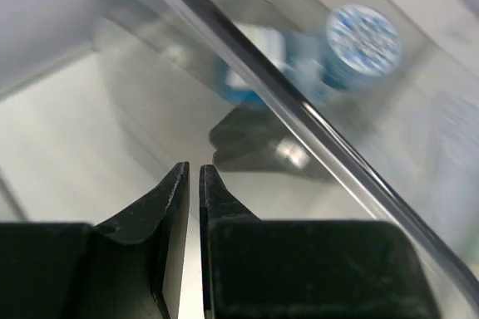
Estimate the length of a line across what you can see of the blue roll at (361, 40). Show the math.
Real size: about 6.6 cm
Edge pixels: (361, 5), (361, 88)
Apparent size = 88 - 5 = 83 px
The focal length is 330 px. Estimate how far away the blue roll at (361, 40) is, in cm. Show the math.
Distance = focal length * real size / apparent size = 330 * 6.6 / 83 = 26.2 cm
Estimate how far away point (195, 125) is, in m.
0.40
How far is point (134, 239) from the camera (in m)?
0.07
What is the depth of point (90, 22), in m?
0.39
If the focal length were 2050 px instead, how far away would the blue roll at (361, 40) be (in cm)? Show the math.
Distance = focal length * real size / apparent size = 2050 * 6.6 / 83 = 163.0 cm
